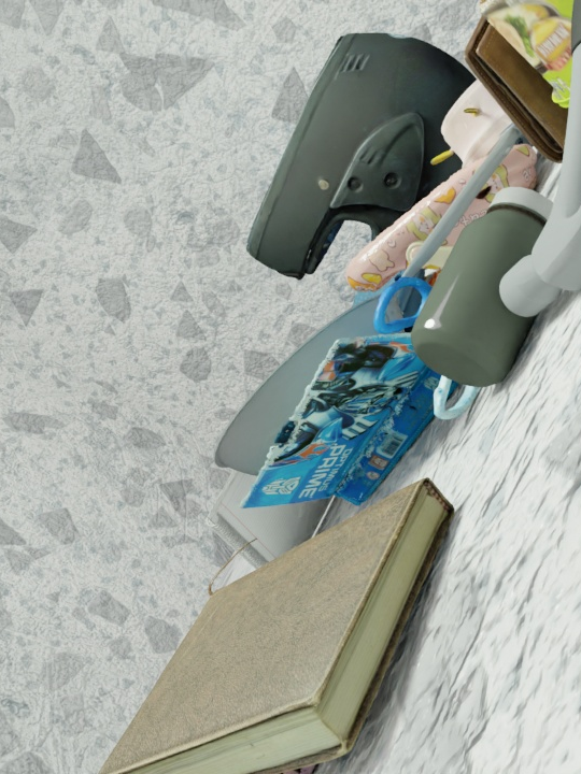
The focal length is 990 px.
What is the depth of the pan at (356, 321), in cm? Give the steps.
Edges: (531, 149), (221, 467)
Physical size across the line of sight ≈ 35.4 cm
Size in the image = sqrt((531 - 221)^2 + (467 - 149)^2) = 444 px
Depth = focal length * physical size / size in the image = 990 * 35.4 / 444 = 78.9 cm
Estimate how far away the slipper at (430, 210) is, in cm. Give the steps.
Edges: (356, 290), (530, 146)
Physical size across the line of sight ≈ 19.6 cm
Size in the image = sqrt((530 - 356)^2 + (290 - 146)^2) = 226 px
Depth = focal length * physical size / size in the image = 990 * 19.6 / 226 = 85.9 cm
